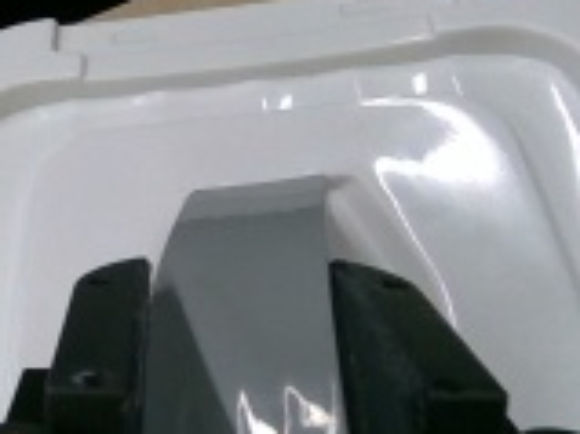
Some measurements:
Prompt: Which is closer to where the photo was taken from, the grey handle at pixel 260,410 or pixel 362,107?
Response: The grey handle at pixel 260,410

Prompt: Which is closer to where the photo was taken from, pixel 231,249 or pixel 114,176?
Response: Pixel 231,249

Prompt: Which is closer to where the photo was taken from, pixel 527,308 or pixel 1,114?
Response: Pixel 527,308

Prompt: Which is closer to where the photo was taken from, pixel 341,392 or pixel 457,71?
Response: Pixel 341,392

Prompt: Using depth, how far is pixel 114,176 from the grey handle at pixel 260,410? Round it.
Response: Approximately 4 in

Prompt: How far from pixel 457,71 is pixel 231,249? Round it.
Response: Approximately 4 in

